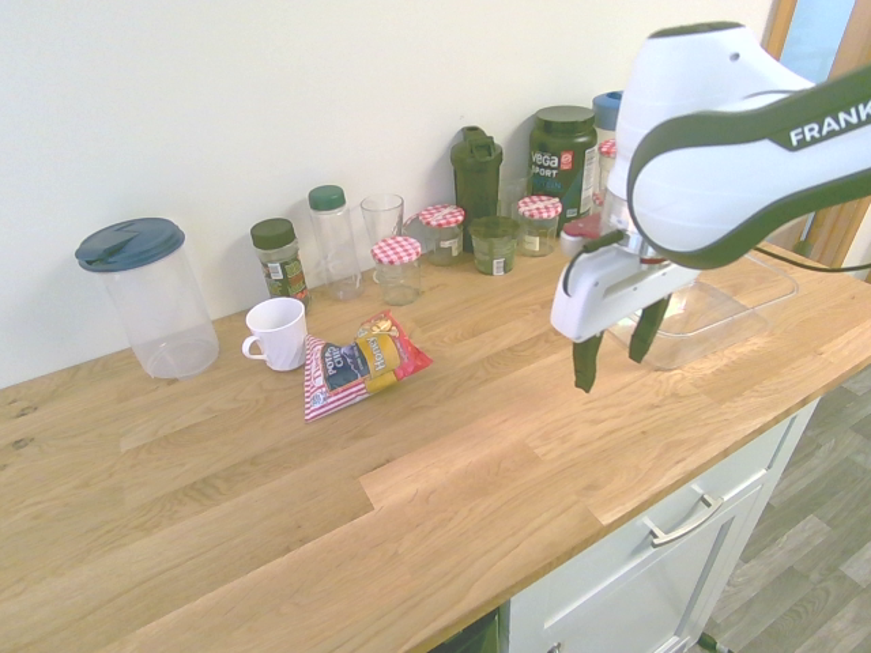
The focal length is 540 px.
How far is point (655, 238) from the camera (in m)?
0.354
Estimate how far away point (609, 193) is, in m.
0.475
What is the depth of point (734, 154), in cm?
30.1
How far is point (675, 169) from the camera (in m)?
0.323
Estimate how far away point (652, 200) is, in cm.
34.1
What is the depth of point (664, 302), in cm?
57.6
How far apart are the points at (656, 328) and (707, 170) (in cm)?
31.3
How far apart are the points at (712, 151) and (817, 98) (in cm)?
5.3
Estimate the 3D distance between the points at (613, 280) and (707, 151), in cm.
18.6
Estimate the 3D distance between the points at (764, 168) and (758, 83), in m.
0.121
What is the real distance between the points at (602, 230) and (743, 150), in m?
0.200
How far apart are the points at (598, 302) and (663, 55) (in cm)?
20.1
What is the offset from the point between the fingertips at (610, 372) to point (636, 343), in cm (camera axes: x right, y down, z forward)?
3.2, -3.2, 0.7
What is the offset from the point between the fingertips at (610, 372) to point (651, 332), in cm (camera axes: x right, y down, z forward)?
4.0, -4.5, -1.6
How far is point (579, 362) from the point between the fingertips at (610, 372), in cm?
6.5
